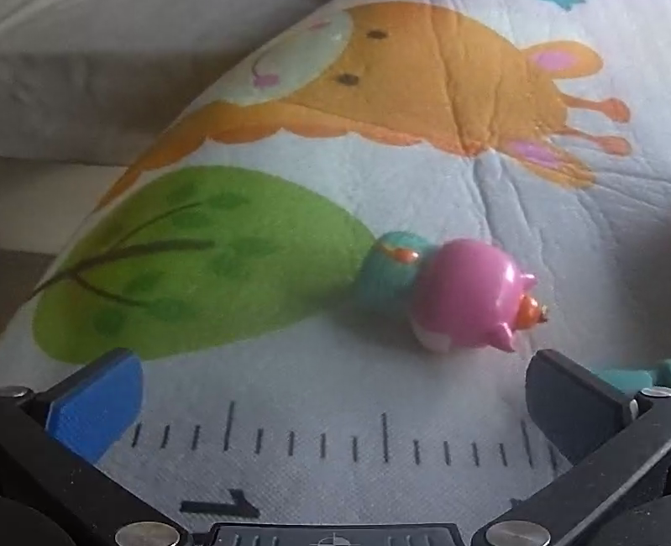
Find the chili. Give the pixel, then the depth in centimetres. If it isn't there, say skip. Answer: skip
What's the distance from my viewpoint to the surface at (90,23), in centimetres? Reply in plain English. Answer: Looks like 73.0 cm.
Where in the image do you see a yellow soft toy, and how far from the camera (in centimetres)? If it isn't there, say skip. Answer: skip
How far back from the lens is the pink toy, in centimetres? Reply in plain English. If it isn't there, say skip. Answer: Close to 22.0 cm.
